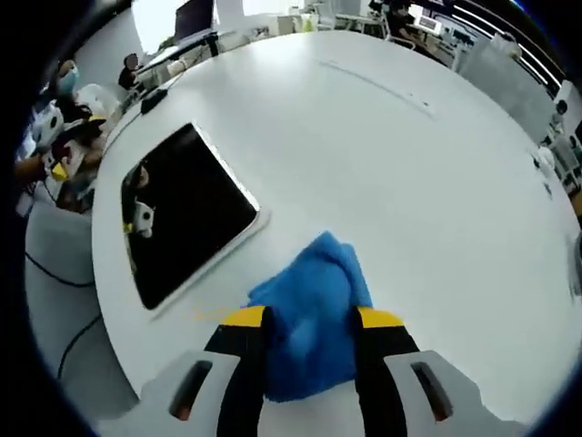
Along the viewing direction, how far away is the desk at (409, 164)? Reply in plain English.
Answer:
The estimated depth of the desk at (409, 164) from the camera is 18.0 centimeters.
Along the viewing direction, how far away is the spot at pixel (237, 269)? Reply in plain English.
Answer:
The estimated depth of the spot at pixel (237, 269) from the camera is 14.5 centimeters.
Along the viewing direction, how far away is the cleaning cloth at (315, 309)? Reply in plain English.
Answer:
The estimated depth of the cleaning cloth at (315, 309) from the camera is 10.5 centimeters.
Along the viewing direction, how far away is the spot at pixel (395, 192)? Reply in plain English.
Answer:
The estimated depth of the spot at pixel (395, 192) from the camera is 16.6 centimeters.
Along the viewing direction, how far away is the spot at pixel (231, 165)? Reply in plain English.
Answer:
The estimated depth of the spot at pixel (231, 165) from the camera is 19.1 centimeters.
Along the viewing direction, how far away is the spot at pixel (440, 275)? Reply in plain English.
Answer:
The estimated depth of the spot at pixel (440, 275) from the camera is 13.0 centimeters.
